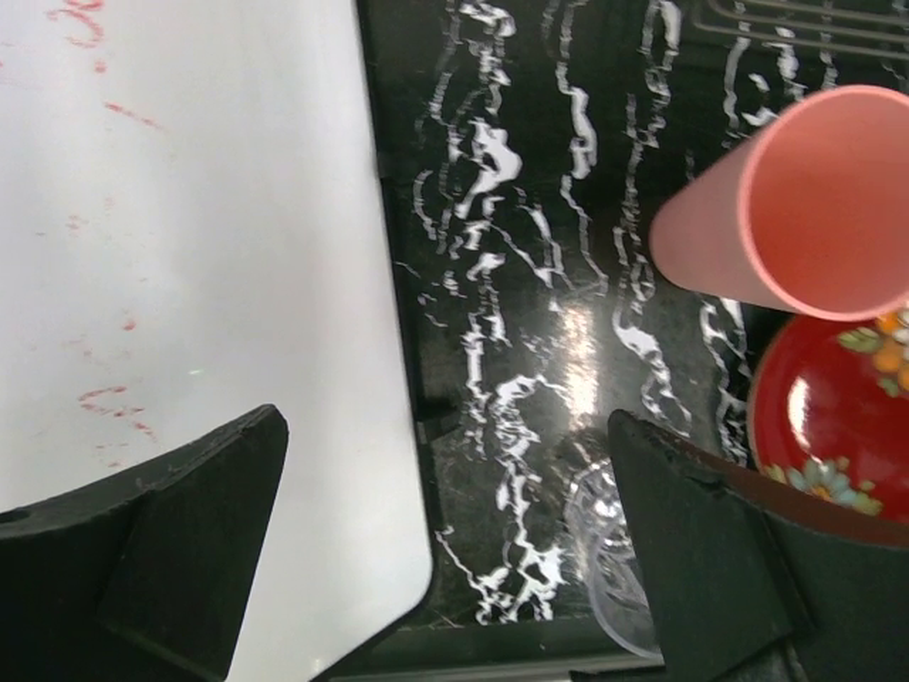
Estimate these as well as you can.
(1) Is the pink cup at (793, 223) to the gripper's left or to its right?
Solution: Right
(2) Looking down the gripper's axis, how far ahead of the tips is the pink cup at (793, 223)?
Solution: 157 millimetres
